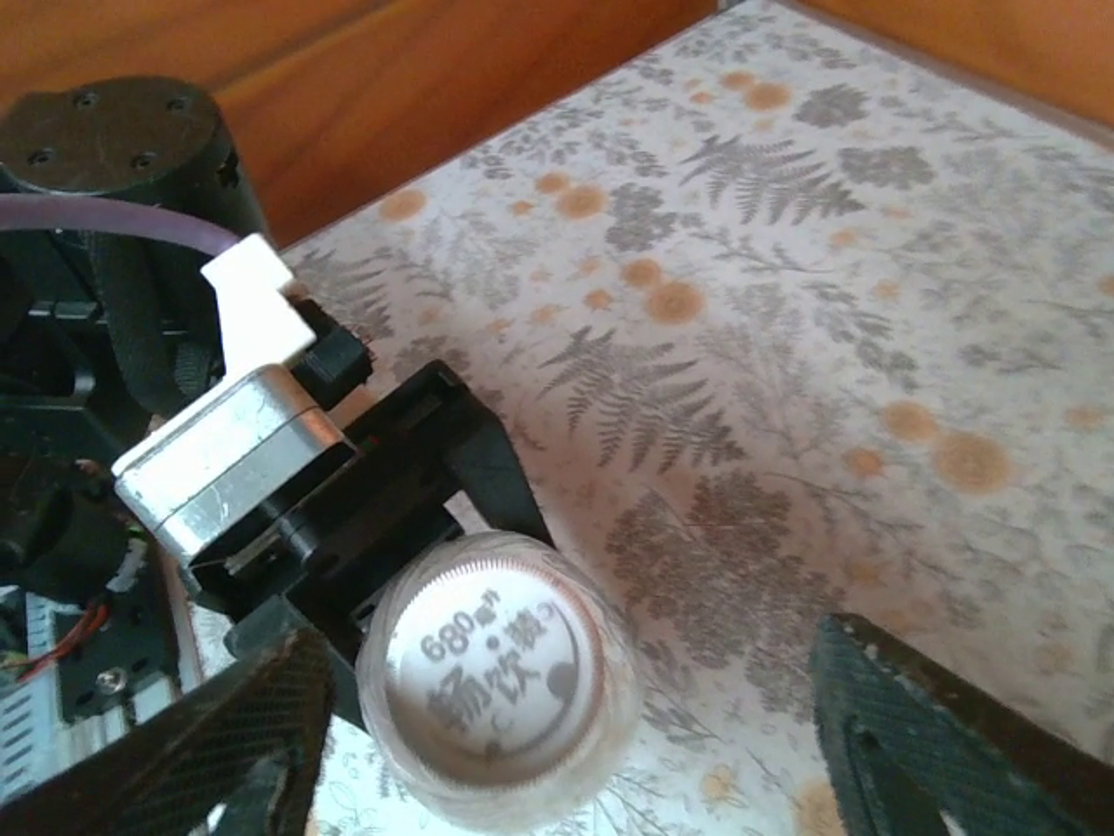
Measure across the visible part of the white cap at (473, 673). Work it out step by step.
Real size ≈ 4.6 cm
Edge pixels: (386, 681), (602, 663)
Size in the image = √((602 - 386)² + (681 - 663)²) = 217 px
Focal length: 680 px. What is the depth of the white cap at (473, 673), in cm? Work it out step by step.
Distance = focal length × real size / size in the image = 680 × 4.6 / 217 = 14.4 cm
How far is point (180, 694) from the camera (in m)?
0.405
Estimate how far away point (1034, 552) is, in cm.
34.0
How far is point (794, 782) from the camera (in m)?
0.309
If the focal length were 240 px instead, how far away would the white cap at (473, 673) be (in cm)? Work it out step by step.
Distance = focal length × real size / size in the image = 240 × 4.6 / 217 = 5.1 cm
